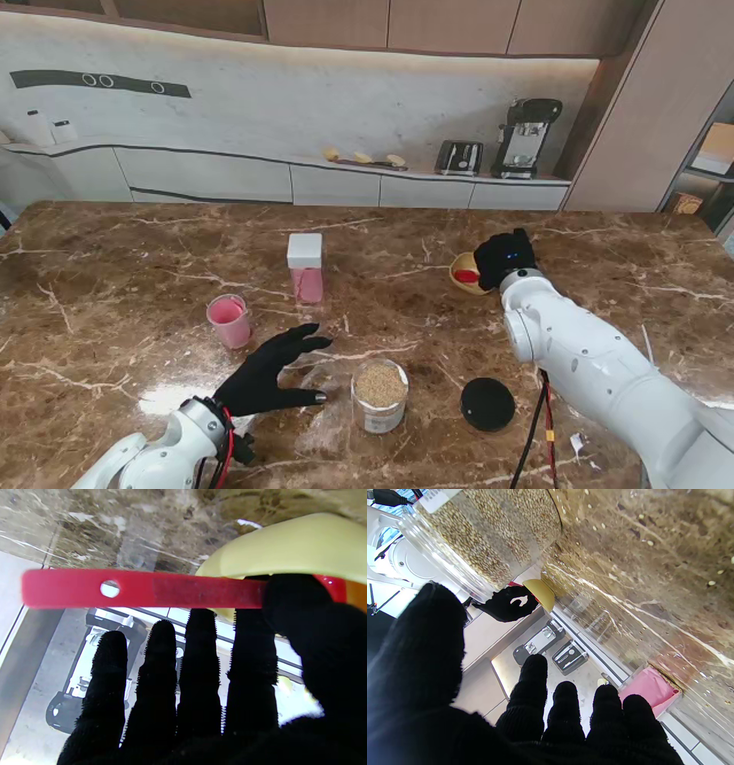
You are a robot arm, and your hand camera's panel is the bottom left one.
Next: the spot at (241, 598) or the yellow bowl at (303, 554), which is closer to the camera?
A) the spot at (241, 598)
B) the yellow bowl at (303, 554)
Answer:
B
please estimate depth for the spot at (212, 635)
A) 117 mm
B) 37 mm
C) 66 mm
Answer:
A
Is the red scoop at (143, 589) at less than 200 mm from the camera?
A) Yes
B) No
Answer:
A
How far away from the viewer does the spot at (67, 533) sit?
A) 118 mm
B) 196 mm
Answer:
B
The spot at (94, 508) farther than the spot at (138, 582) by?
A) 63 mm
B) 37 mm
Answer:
A
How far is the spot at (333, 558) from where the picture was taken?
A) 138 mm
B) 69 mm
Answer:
B
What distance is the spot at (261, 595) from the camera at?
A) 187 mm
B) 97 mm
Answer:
B
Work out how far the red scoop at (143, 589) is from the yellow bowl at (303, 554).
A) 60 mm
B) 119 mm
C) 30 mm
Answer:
A
